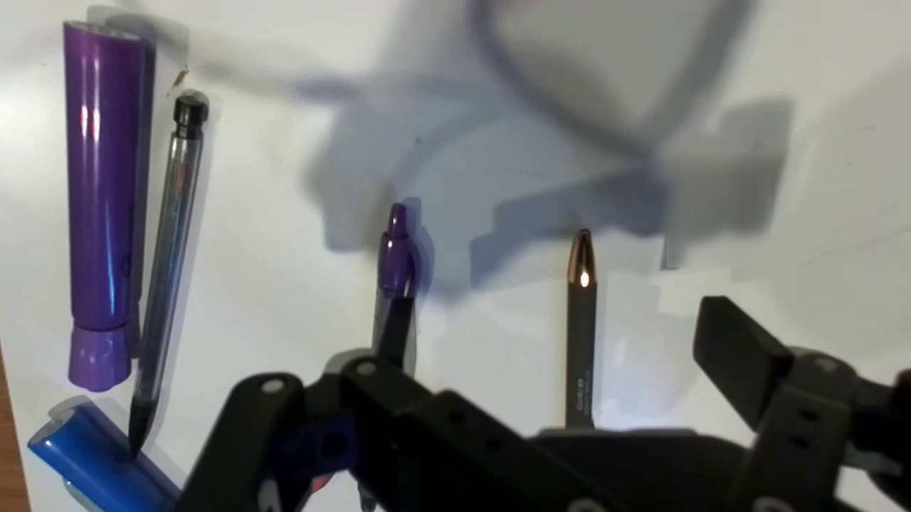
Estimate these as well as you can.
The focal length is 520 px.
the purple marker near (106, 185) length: 12.0 cm
